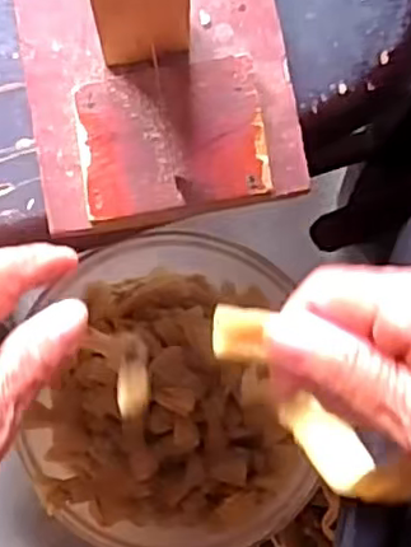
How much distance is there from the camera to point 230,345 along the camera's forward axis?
0.839 feet

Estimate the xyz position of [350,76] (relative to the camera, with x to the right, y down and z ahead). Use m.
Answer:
(0.066, -0.090, 0.375)

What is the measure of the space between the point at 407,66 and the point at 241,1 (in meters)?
0.085

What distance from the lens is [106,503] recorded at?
1.900ft

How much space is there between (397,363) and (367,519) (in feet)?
0.419

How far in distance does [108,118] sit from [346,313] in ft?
0.511

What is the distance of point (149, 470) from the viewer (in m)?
0.569

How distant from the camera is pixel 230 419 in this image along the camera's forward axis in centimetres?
59.6

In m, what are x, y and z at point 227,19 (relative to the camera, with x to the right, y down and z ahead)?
(0.009, -0.116, 0.365)

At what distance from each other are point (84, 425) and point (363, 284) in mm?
387

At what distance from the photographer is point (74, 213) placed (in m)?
0.349

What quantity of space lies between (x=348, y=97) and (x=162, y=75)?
89 mm

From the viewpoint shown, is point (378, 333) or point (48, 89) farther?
point (48, 89)

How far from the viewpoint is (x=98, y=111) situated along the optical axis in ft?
1.135

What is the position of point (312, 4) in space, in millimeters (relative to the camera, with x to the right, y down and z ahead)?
(49, -125, 380)

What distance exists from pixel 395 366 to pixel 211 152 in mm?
142

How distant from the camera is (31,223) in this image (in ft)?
1.191

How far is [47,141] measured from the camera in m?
0.355

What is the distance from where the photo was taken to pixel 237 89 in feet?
1.137
